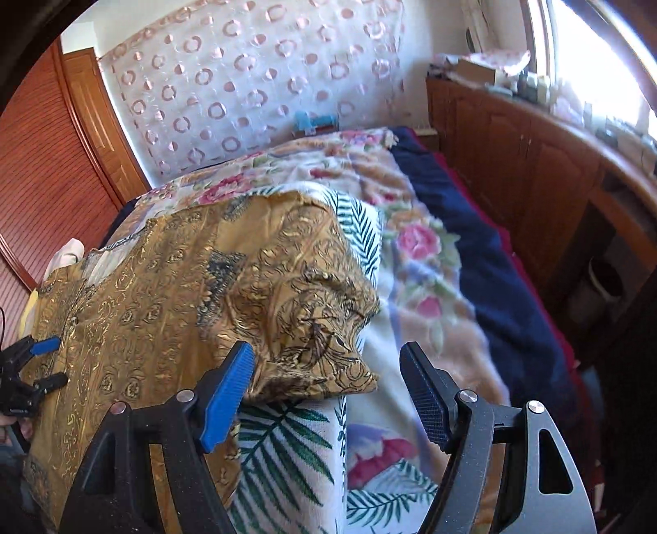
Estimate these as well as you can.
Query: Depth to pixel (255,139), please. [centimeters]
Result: 167.3 centimeters
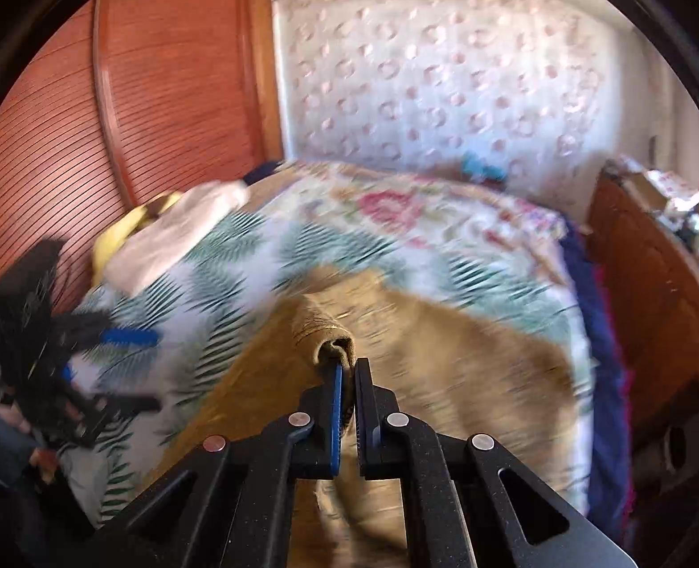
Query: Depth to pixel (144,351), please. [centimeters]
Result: 22.1 centimeters
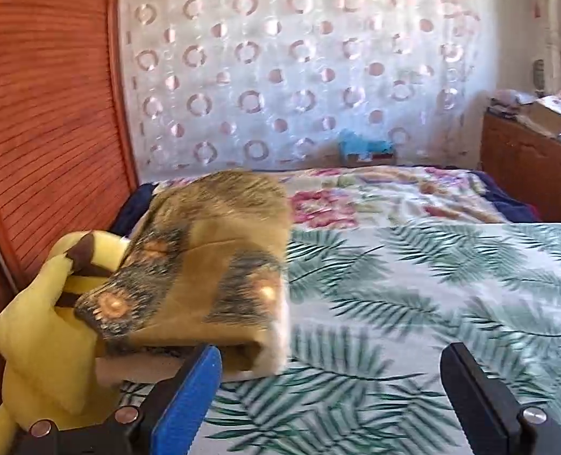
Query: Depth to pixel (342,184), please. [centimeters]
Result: 123.6 centimeters
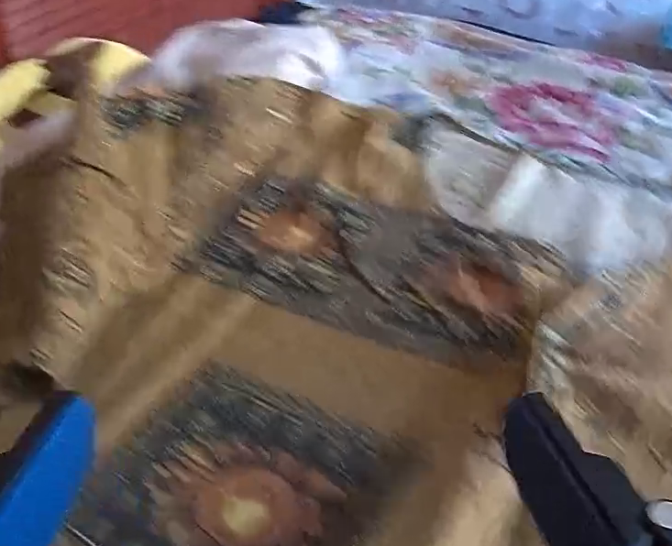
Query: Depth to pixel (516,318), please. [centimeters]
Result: 22.6 centimeters
